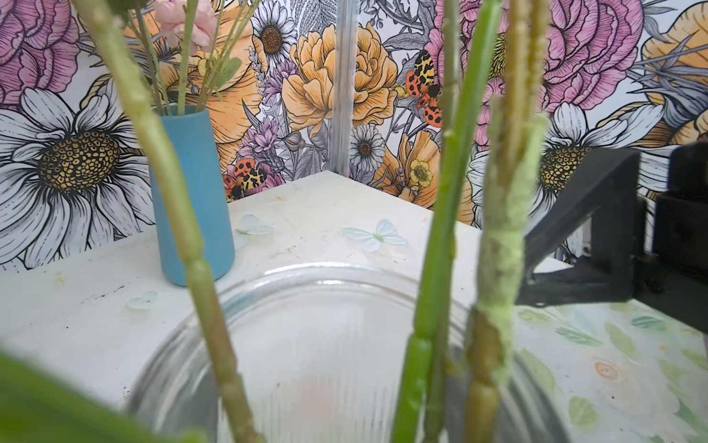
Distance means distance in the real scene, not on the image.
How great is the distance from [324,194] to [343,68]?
0.317 meters

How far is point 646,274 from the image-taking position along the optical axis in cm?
15.7

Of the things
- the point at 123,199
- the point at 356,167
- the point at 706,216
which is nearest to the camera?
the point at 706,216

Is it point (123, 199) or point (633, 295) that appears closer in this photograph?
point (633, 295)

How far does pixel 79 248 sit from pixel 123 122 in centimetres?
20.0

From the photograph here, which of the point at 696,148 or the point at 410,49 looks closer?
the point at 696,148

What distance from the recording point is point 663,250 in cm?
15.2

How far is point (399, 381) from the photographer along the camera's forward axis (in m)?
0.084

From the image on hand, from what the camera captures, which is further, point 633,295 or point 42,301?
point 42,301

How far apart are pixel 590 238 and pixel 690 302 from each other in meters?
0.038

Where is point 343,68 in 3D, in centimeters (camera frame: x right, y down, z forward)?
(-3.0, -36.6, 78.8)

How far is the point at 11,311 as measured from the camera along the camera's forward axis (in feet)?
1.218

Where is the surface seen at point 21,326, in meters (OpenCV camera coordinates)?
(-0.380, 0.112, 0.356)

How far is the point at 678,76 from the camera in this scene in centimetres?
46.7

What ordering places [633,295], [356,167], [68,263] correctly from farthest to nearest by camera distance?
[356,167] > [68,263] > [633,295]

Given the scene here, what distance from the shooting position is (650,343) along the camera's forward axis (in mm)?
430

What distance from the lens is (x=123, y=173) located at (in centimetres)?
50.2

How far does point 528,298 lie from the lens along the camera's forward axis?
13.7 centimetres

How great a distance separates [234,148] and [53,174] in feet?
0.966

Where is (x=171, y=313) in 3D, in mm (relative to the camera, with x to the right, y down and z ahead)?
(-225, 104, 393)

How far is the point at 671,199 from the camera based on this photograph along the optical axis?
144 mm

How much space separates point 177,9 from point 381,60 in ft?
1.596

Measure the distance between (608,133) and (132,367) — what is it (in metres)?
0.720
